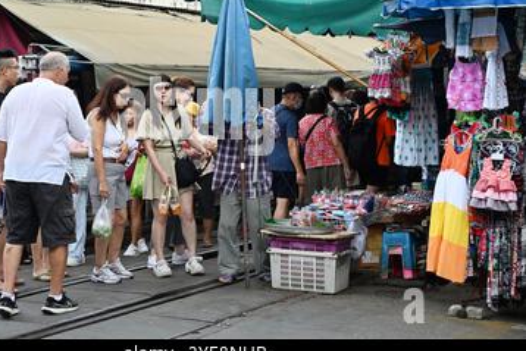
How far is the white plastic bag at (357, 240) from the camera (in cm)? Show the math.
Edge pixels: (356, 216), (360, 258)
Actual span ~ 38.1 cm
Span in pixels = sqrt((360 - 356)**2 + (258 - 216)**2) = 42 px
Focal length ~ 970 px
Depth = focal length * actual span / span in pixels = 970 * 38.1 / 42 = 879.9 cm
